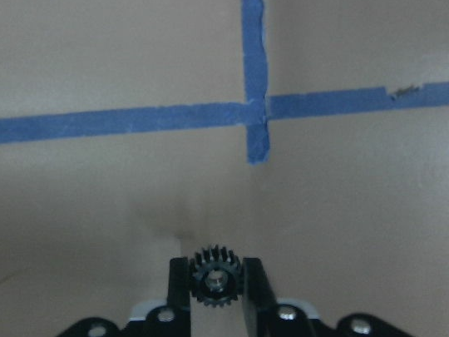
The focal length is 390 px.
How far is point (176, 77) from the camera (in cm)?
15.5
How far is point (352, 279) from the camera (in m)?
0.176
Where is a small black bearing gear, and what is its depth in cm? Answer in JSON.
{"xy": [214, 266], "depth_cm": 14.6}
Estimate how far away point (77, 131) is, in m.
0.156
